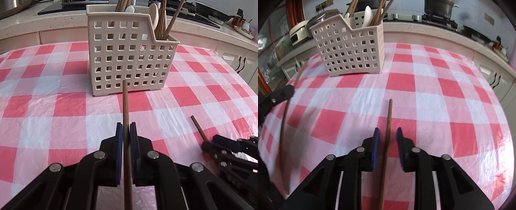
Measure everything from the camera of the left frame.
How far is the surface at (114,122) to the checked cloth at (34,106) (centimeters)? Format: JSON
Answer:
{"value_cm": 14.8}
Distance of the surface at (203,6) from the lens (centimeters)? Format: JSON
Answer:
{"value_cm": 73.9}
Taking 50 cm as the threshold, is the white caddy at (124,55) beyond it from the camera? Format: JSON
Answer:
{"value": false}
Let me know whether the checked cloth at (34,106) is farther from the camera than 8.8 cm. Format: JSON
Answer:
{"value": true}
